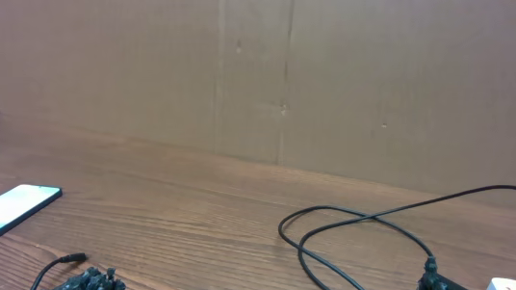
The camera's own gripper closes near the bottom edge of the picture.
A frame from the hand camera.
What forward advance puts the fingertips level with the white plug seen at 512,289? 178 mm.
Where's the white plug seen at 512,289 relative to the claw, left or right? Confirmed: right.
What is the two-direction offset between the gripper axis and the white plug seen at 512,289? It's 261 mm right and 180 mm down in the gripper's frame.
